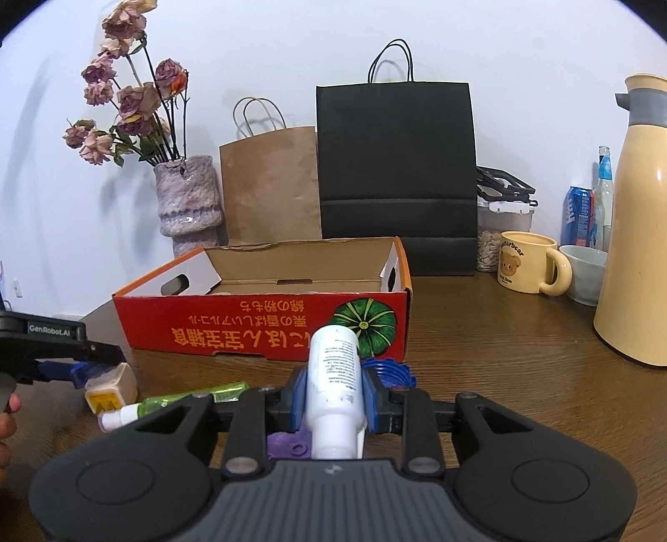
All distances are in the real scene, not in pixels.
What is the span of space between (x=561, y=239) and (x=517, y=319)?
0.377 m

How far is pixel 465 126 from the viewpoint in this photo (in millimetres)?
395

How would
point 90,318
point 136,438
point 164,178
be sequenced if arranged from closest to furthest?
point 136,438, point 90,318, point 164,178

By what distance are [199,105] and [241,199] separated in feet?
0.877

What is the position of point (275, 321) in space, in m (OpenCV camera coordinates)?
(-0.053, 0.018, 0.271)

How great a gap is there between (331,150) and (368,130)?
0.223 feet

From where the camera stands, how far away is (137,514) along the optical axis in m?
0.035

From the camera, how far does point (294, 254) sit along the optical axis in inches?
18.99

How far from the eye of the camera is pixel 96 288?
0.789m

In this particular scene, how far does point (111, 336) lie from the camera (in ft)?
1.170

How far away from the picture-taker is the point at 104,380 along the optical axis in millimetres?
207

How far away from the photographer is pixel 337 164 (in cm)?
46.0

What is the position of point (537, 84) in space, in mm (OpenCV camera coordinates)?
(416, -444, 414)

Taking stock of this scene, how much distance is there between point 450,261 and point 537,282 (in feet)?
0.490

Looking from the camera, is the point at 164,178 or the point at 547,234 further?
the point at 547,234

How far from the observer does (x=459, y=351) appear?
283 mm

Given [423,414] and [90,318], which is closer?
[423,414]
